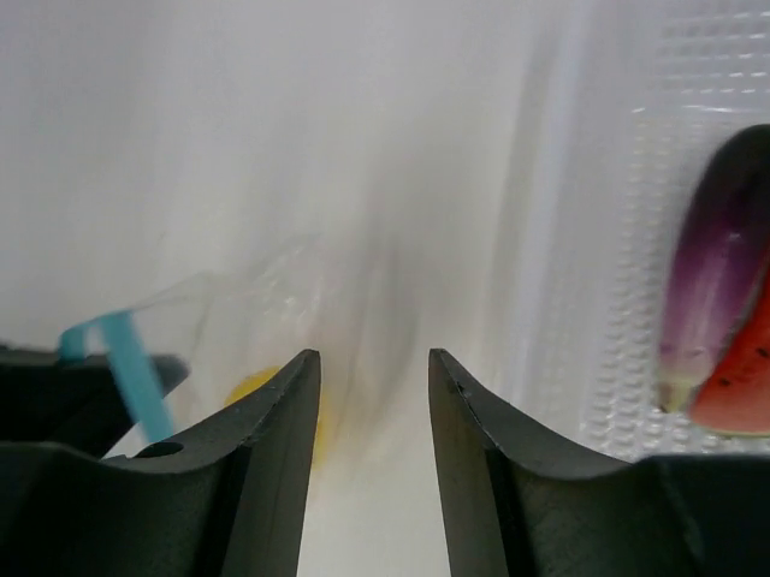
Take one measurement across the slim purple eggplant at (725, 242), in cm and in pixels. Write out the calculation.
True size: about 16.8 cm
Edge pixels: (681, 407), (756, 127)
Size in pixels = sqrt((756 - 681)^2 + (407 - 127)^2) = 290 px
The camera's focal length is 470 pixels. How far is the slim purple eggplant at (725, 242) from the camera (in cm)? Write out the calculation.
Distance from the camera = focal length * true size / size in pixels = 470 * 16.8 / 290 = 27.2 cm
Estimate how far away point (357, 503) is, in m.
0.360
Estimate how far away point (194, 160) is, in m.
0.444
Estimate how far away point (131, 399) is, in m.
0.210
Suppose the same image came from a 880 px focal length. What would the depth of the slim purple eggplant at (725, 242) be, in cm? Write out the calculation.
Distance from the camera = focal length * true size / size in pixels = 880 * 16.8 / 290 = 51.0 cm
